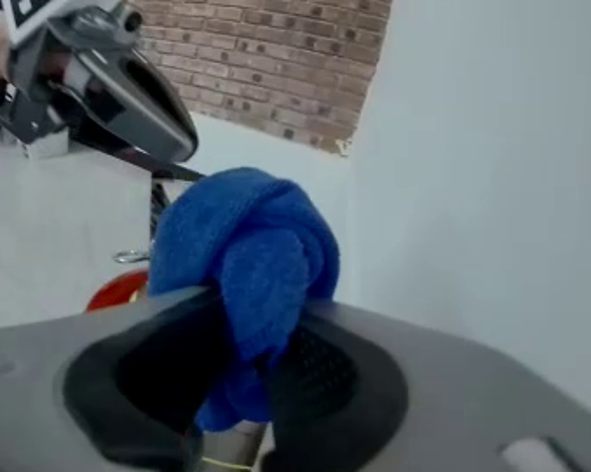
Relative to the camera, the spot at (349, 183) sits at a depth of 750 mm.
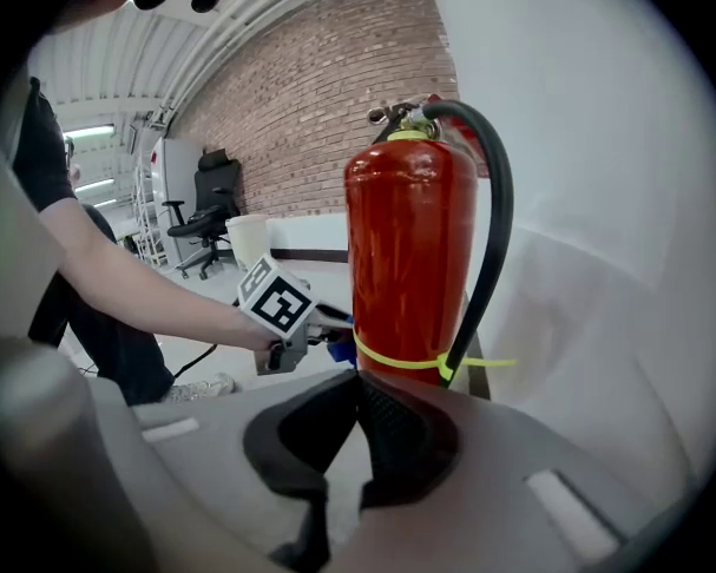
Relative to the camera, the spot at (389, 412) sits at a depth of 76 mm.
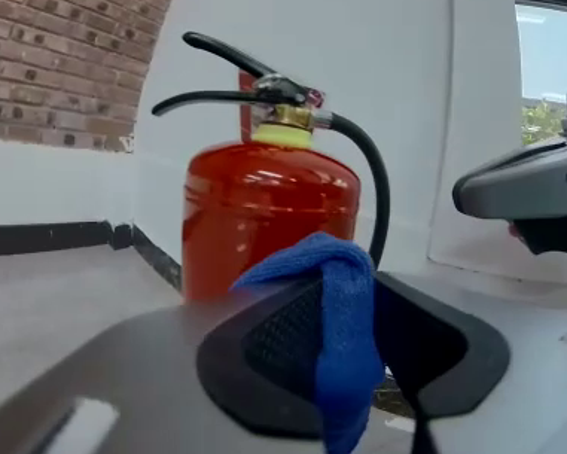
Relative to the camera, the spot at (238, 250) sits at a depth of 130 mm.
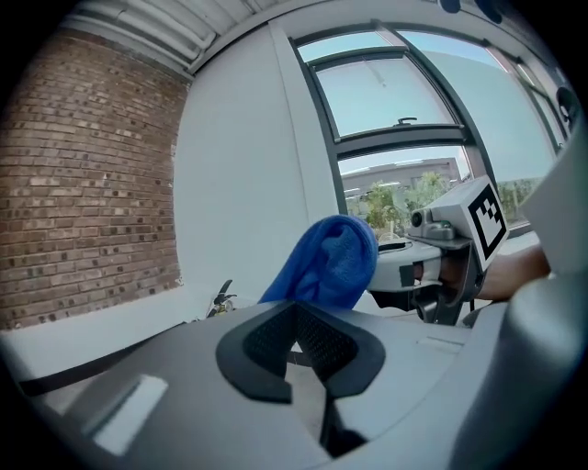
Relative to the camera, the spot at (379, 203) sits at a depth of 659 mm.
